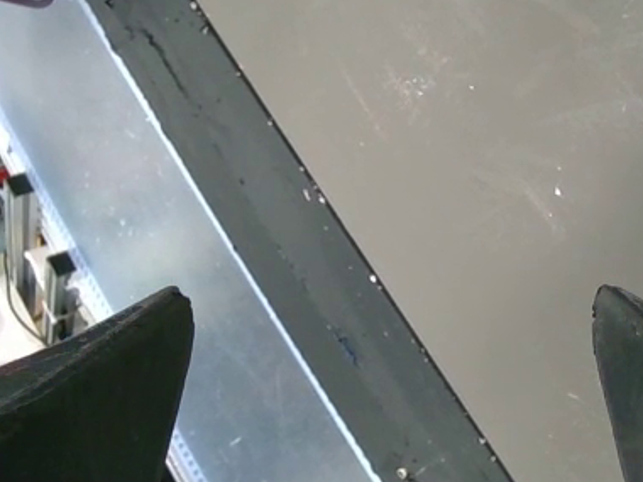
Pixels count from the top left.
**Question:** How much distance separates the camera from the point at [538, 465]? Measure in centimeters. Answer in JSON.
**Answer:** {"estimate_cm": 31.0}

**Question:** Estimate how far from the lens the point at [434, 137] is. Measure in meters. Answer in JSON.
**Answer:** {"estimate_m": 0.289}

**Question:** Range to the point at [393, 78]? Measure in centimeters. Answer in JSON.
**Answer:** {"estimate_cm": 29.6}

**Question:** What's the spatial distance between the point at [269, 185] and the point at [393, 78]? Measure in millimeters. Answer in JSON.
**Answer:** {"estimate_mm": 141}

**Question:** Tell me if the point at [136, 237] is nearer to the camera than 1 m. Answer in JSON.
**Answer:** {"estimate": true}

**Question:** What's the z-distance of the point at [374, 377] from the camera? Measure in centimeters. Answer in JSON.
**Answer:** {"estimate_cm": 39.4}

